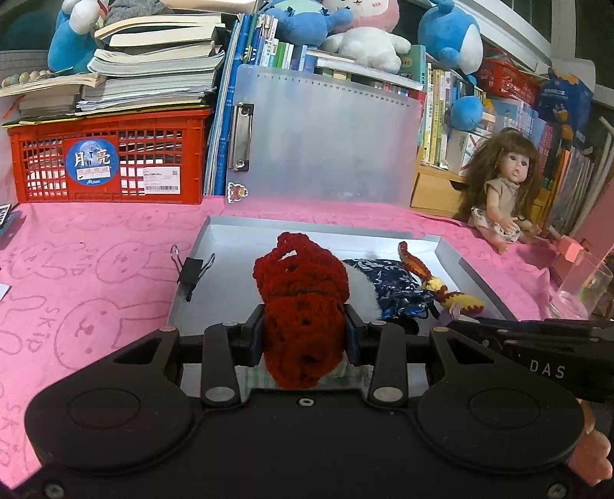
Q: Where in the image can you see a black binder clip? If something is missing from the image, reply NOT_FOUND.
A: x=190, y=271
Q: Camera distance of the translucent clipboard at x=326, y=142? Reply in plain English. If something is missing from the image, reply NOT_FOUND.
A: The translucent clipboard at x=326, y=142 has a depth from the camera of 434 millimetres.
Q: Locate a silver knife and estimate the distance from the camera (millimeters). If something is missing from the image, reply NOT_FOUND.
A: NOT_FOUND
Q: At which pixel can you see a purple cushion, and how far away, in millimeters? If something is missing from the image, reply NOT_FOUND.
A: NOT_FOUND
Q: How distant is the surface at x=481, y=79 from the grey tray at x=246, y=234? Reply in plain English. If something is missing from the image, reply NOT_FOUND.
A: The real-world distance between the grey tray at x=246, y=234 and the surface at x=481, y=79 is approximately 688 millimetres.
Q: Depth of the surface at x=134, y=220 from the viewer? Reply in plain English.
A: Relative to the camera, the surface at x=134, y=220 sits at a depth of 336 millimetres.
